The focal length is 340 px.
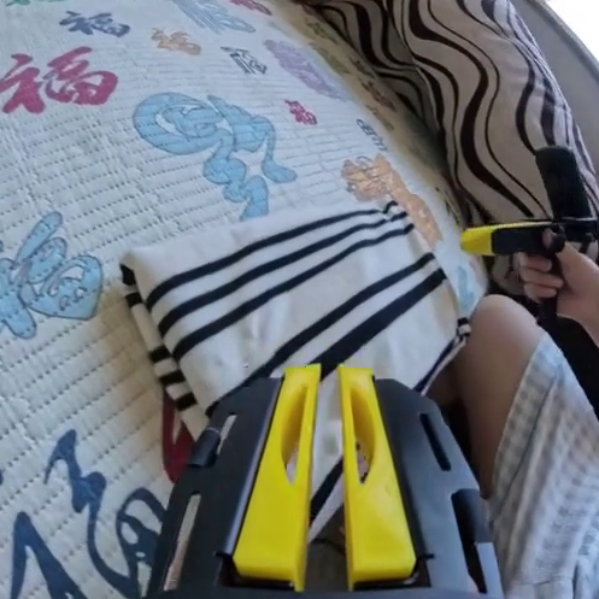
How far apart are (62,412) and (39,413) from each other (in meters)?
0.01

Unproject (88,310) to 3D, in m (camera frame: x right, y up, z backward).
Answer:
(-0.148, -0.002, -0.213)

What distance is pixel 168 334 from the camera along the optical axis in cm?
21.0

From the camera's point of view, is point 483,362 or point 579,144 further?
point 579,144

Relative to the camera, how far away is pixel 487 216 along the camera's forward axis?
2.245 feet

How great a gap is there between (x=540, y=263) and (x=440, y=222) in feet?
0.97

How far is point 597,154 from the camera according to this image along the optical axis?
0.85 m

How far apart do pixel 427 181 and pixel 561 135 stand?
0.38 metres

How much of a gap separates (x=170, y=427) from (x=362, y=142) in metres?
0.55

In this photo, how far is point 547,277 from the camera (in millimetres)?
326

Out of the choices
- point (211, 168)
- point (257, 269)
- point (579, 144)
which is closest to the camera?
point (257, 269)

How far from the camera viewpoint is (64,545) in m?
0.13

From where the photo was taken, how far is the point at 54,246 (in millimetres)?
215

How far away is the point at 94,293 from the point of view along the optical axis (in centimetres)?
22.0

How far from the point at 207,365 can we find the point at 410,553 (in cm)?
17.9

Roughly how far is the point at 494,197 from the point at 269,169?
1.767 ft

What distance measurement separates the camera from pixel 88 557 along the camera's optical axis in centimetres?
13.8

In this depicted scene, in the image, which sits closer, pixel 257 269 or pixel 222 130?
pixel 257 269

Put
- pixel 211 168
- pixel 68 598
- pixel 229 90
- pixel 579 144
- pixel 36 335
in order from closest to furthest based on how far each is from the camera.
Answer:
1. pixel 68 598
2. pixel 36 335
3. pixel 211 168
4. pixel 229 90
5. pixel 579 144

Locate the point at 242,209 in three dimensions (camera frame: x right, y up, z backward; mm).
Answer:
(-57, 92, -336)

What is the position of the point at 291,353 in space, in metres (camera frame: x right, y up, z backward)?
(-0.006, -0.040, -0.246)

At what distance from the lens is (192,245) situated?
24.3 centimetres

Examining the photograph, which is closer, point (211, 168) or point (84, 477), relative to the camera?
point (84, 477)
